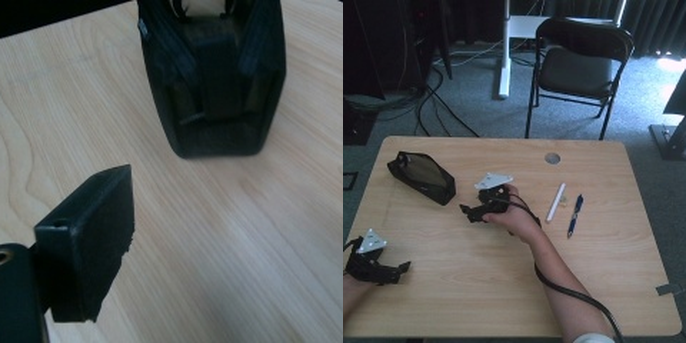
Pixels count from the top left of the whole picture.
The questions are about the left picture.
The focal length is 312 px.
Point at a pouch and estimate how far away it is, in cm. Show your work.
Location: (214, 79)
Edges: (149, 79), (285, 79)
Size in pixels = 285 - 149 = 136 px
Physical size ≈ 7.2 cm
Depth = focal length · physical size / size in pixels = 312 · 7.2 / 136 = 16.5 cm
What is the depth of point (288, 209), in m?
0.175
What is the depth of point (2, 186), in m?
0.185
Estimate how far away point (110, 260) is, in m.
0.080
